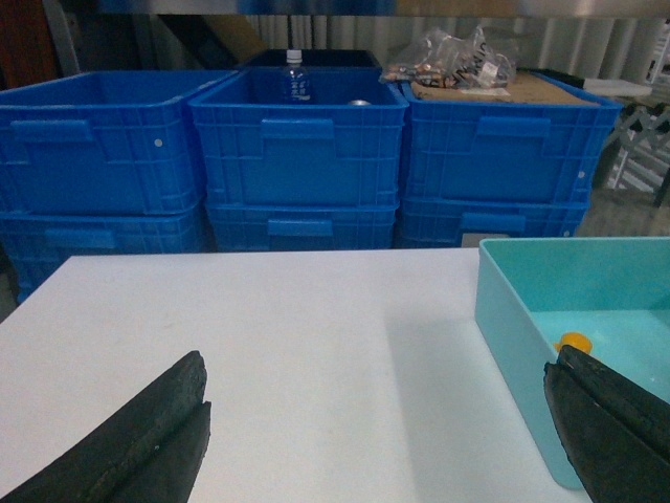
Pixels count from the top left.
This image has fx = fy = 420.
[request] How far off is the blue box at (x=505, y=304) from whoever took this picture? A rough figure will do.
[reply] 16 inches
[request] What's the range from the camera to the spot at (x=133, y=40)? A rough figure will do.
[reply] 45 inches
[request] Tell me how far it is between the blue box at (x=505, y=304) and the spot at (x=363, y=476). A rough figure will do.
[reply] 8 inches
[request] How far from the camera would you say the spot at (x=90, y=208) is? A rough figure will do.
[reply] 25 inches
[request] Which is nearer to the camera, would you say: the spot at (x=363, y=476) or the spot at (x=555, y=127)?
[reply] the spot at (x=363, y=476)
